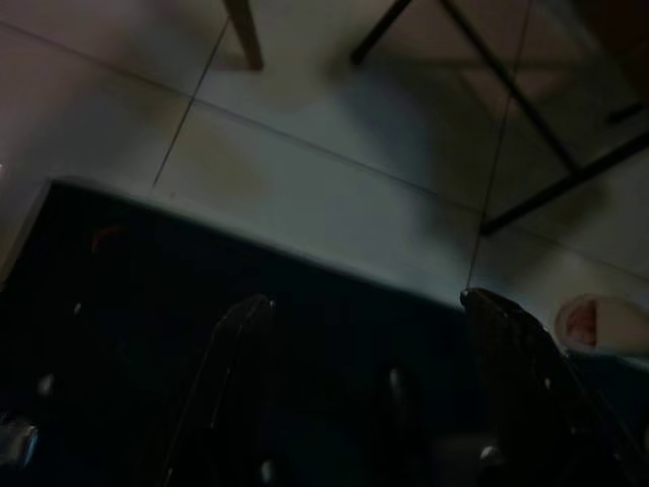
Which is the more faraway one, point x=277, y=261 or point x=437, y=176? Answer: Point x=437, y=176.
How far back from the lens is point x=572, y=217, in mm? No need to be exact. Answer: 903 mm.
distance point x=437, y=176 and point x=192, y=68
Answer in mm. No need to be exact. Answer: 530 mm.
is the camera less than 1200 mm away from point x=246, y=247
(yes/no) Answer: Yes.
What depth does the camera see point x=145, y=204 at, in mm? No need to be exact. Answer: 699 mm.
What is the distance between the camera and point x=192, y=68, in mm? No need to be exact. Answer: 789 mm.
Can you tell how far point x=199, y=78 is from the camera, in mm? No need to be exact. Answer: 781 mm.
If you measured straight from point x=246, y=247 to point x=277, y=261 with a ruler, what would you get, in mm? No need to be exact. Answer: 58 mm.
